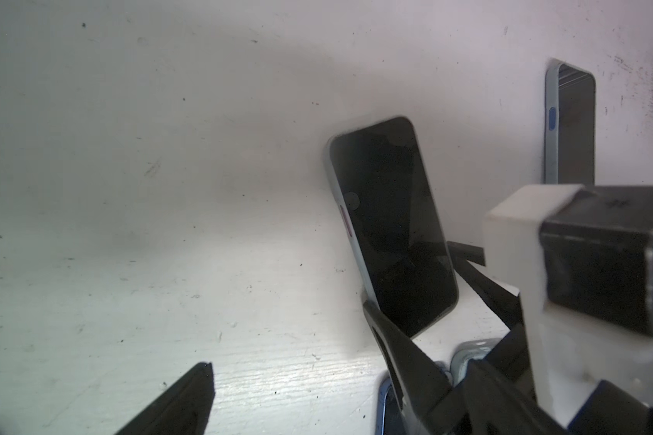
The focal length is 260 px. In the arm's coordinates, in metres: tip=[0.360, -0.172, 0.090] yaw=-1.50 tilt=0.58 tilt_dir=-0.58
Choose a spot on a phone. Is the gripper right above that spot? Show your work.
Phone: at (376, 172)
Where the gripper would land: (292, 309)
Error right in the image ≈ 0.057 m
Error up in the image ≈ 0.086 m
Image right, in the arm's axes = (cos(yaw), sin(yaw)) = (cos(-1.50), sin(-1.50)) = (0.071, -0.997)
Image up, in the arm's axes = (-sin(yaw), cos(yaw)) = (0.997, 0.071)
Move = error right * image right + error up * image up = 0.057 * (0.071, -0.997) + 0.086 * (0.997, 0.071) = (0.090, -0.051) m
Target = tip + move = (0.360, -0.172) + (0.090, -0.051) = (0.450, -0.223) m
Length of the move = sqrt(0.090^2 + (-0.051)^2) = 0.103 m
Lined up (within 0.02 m)? 0.103 >= 0.02, so no
